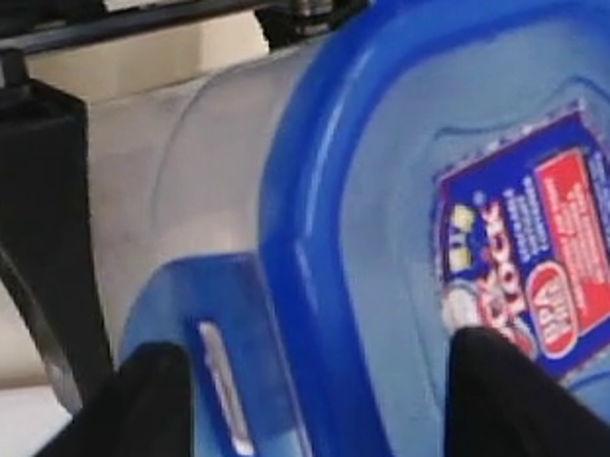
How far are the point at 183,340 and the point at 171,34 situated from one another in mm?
165

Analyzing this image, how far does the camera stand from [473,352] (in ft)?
0.358

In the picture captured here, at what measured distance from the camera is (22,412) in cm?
25.4

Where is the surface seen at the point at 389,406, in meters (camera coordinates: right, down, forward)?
(0.010, 0.021, 0.118)

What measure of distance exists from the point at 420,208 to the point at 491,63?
22 millimetres

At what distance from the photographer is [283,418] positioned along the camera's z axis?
4.60 inches

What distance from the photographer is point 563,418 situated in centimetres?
9.3

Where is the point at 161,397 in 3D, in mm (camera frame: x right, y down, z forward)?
(-15, 18, 102)

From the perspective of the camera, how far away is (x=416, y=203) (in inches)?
4.69

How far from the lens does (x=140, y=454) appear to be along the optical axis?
0.091 m

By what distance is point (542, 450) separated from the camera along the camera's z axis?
0.087 metres

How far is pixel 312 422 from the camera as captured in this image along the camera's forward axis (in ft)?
0.375

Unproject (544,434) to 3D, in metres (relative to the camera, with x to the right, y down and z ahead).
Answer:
(0.022, 0.019, 0.090)

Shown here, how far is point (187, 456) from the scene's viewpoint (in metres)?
0.115

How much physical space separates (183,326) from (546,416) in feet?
0.169
